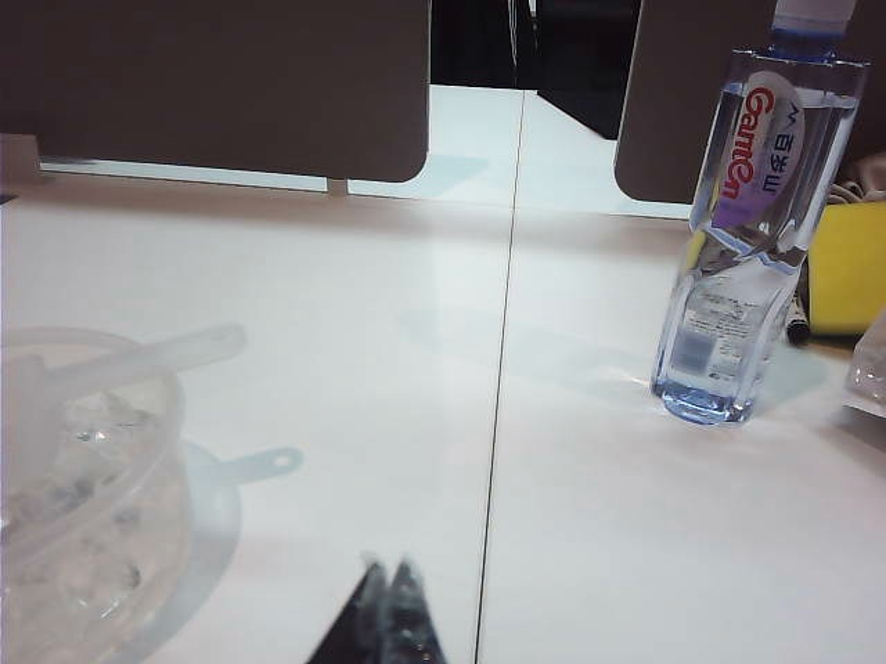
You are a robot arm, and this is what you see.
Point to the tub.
<83, 486>

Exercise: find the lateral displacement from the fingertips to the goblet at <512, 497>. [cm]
I don't see the goblet anywhere in the frame.

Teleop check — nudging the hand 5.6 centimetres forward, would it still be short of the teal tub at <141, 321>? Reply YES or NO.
I can't find the teal tub in this picture.

